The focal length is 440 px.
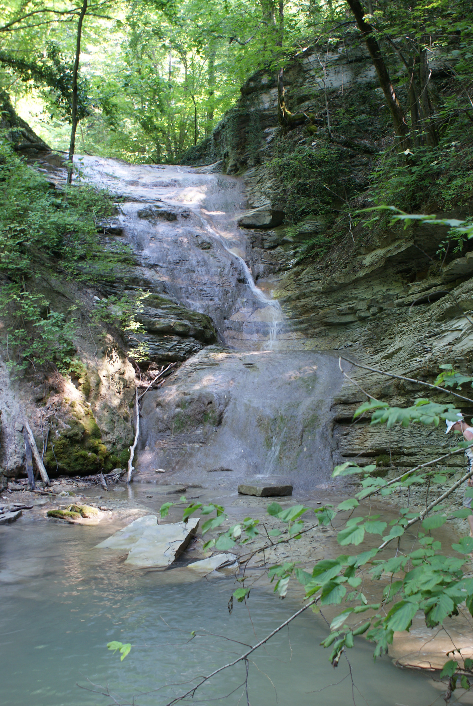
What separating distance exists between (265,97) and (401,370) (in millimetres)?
16515

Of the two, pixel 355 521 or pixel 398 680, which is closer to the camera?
pixel 355 521

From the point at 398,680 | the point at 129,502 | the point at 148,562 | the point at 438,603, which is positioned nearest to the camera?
the point at 438,603

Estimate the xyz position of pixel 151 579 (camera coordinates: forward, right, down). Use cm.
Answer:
(409, -79, 212)

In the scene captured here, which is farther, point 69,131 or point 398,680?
point 69,131

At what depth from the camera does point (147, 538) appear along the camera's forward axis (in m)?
4.86

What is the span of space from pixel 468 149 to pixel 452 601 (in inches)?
360

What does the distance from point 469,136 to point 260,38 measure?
8014 millimetres

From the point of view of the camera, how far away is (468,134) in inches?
338

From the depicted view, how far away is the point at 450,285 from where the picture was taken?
897cm

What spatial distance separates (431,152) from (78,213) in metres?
8.48

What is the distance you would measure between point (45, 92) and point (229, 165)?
28.4ft

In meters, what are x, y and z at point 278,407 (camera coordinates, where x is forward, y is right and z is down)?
(8.98, 0.86, 1.12)

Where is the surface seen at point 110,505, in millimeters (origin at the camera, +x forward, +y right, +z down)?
(6641, -1908, 2316)

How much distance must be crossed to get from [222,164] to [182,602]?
2072 centimetres

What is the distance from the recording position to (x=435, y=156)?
29.8 ft

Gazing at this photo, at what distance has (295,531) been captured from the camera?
1.72 metres

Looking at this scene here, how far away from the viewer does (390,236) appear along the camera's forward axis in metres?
10.6

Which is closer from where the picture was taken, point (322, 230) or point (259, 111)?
point (322, 230)

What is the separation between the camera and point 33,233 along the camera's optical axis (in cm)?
924

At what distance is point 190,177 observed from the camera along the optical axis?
66.6 ft

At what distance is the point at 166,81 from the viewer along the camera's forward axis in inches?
658

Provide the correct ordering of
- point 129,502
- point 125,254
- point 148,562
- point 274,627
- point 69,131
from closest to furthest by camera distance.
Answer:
point 274,627
point 148,562
point 129,502
point 125,254
point 69,131
